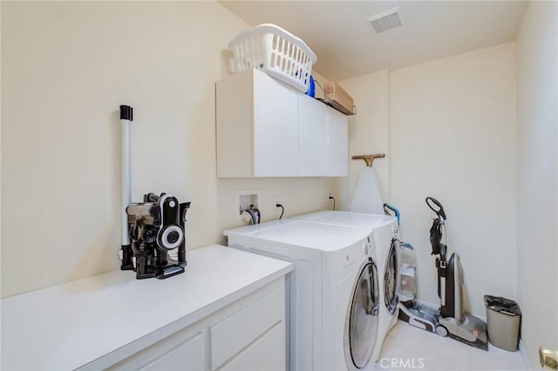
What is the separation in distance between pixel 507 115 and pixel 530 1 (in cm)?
85

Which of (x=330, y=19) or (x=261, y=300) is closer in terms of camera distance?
(x=261, y=300)

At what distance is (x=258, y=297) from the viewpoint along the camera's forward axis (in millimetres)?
981

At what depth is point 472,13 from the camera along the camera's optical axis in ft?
5.56

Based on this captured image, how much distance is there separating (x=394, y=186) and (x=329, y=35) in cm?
162

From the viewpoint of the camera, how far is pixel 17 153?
0.87m

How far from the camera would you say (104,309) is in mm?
763

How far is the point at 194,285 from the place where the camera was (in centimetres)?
93

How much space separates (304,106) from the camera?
178 cm

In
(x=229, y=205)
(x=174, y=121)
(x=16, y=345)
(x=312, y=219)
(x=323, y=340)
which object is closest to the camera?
(x=16, y=345)

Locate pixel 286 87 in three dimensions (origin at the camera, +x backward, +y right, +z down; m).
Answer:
(-1.59, 0.05, -0.65)

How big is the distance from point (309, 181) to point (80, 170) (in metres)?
1.92

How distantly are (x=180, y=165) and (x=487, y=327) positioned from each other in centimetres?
259

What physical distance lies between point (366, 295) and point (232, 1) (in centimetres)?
204

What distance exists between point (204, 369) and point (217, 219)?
0.91m

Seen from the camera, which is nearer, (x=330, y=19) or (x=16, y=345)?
(x=16, y=345)

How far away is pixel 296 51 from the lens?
157 cm

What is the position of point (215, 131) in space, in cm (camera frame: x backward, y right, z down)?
(-157, -41, -35)

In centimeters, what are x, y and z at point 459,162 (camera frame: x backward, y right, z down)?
(-226, 168, -22)

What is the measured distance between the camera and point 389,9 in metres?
1.65

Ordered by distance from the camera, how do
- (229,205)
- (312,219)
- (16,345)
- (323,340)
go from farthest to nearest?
(312,219) > (229,205) > (323,340) > (16,345)

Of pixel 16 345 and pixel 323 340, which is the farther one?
pixel 323 340

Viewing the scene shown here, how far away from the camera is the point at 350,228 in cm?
161
